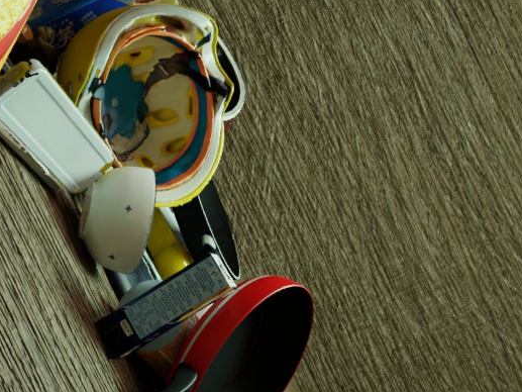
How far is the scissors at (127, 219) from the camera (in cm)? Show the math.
Opposite edges: (129, 166), (112, 270)
True size across the line of sight ≈ 12.9 cm
Apparent size = √((129 − 112)² + (270 − 166)²) = 105 px
Focal length ≈ 930 px
Depth = focal length × true size / apparent size = 930 × 12.9 / 105 = 114.3 cm
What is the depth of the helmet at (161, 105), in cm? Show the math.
Opposite edges: (89, 22), (211, 179)
True size across the line of sight ≈ 23.7 cm
Apparent size = √((211 − 89)² + (179 − 22)²) = 199 px
Depth = focal length × true size / apparent size = 930 × 23.7 / 199 = 110.8 cm
